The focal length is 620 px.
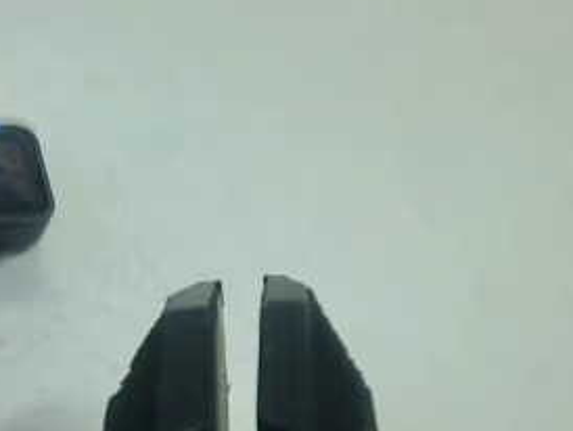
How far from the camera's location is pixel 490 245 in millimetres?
265

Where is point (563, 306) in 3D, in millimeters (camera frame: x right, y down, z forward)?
(117, 39, 271)

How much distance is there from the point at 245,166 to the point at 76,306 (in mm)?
81

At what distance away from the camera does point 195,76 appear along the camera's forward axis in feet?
0.731

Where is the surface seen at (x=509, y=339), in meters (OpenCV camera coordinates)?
(0.085, 0.048, 0.241)

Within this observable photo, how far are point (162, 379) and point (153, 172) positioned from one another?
11.5cm

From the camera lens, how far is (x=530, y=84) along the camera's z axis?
1.165 feet

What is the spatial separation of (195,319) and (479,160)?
22.6 centimetres

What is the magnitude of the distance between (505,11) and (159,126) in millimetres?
259

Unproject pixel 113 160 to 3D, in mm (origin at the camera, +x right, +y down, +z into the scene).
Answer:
(-51, -16, 186)

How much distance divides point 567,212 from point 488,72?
82mm

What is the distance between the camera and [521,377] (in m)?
0.234

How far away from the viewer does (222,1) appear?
0.252m

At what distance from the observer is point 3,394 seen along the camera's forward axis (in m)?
0.134

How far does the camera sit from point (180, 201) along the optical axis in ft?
0.627

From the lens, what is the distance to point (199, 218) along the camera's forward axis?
0.629 ft

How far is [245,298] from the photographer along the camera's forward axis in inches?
7.30

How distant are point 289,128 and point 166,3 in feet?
0.204

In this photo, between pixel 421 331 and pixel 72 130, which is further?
pixel 421 331
